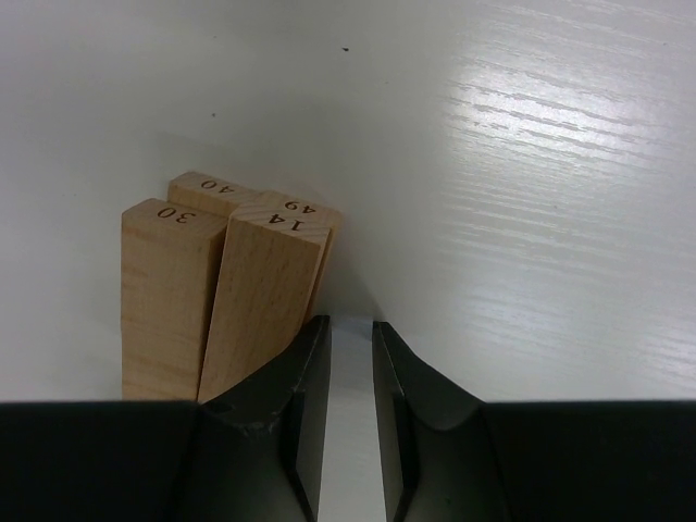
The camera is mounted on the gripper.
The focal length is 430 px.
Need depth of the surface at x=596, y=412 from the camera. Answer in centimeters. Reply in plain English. The distance from the camera to the surface at x=596, y=412 is 3.3 cm.
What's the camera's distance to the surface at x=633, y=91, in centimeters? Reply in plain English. The surface at x=633, y=91 is at a depth of 10.9 cm.
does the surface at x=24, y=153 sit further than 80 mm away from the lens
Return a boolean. True
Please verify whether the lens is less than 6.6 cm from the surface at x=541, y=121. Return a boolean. False
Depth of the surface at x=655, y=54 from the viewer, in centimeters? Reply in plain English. From the viewpoint of this photo, the surface at x=655, y=54 is 10.5 cm away.
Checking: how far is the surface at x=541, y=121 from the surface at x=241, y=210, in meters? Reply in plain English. Going straight from the surface at x=541, y=121 to the surface at x=241, y=210 covers 0.084 m.
